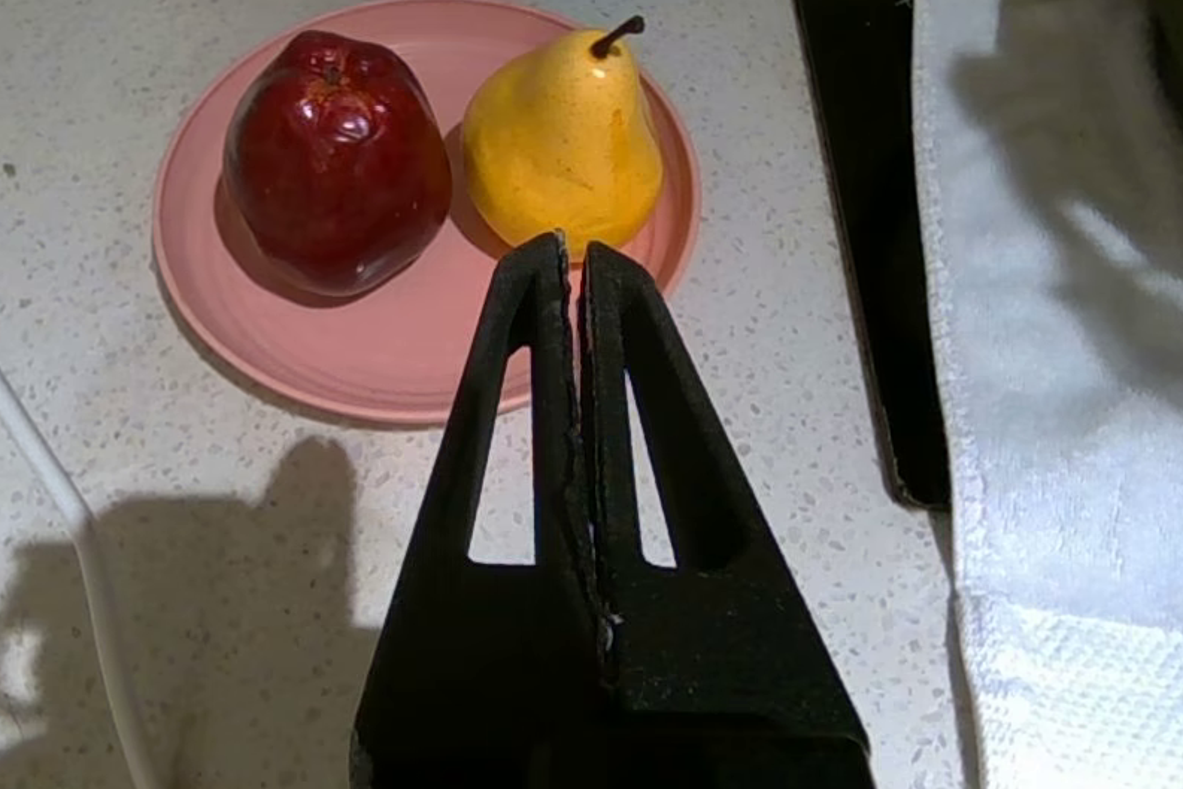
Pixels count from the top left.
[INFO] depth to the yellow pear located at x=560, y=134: 28 cm
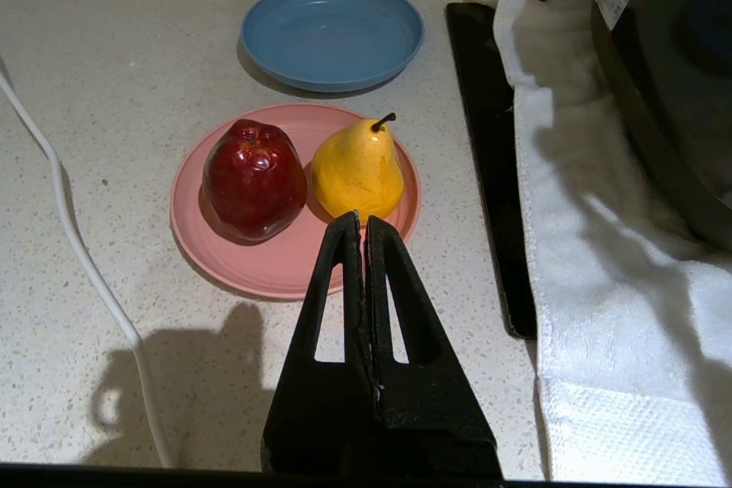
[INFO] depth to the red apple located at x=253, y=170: 26 cm
